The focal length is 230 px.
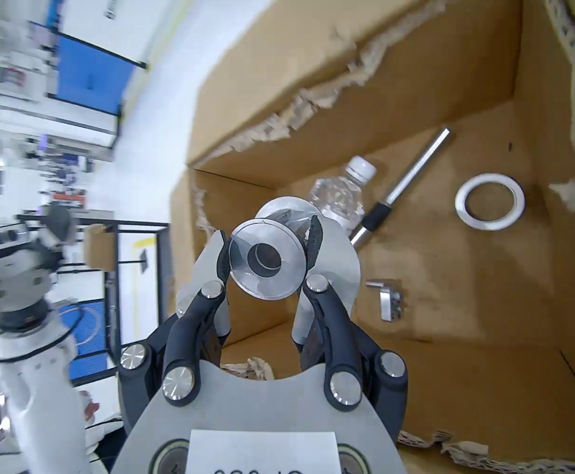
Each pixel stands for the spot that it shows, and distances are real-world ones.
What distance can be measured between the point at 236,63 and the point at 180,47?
2.803 meters

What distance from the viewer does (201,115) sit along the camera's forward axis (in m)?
0.254

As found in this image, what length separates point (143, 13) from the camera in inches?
85.89

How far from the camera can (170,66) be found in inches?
89.69

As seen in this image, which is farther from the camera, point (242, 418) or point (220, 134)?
point (220, 134)

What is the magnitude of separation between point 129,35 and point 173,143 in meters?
1.694

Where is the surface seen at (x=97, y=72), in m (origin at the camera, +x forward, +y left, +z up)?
(2.730, 2.654, 2.304)

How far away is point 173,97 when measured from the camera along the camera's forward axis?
86.49 inches

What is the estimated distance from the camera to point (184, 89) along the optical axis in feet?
6.690

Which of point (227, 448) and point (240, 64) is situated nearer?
point (227, 448)

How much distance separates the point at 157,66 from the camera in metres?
2.518

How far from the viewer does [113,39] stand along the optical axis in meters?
2.384

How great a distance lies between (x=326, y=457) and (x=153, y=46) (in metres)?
3.985

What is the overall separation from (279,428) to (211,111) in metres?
0.277

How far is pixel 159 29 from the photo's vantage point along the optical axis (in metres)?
2.404

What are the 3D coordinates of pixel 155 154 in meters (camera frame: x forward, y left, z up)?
(2.504, 1.589, 0.960)

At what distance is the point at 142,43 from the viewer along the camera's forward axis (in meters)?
2.525

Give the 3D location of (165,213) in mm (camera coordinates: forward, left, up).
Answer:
(2285, 1327, 234)

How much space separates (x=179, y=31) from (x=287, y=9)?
303.2cm

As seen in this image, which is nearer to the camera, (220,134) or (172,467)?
(172,467)

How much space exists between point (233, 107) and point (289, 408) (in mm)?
238
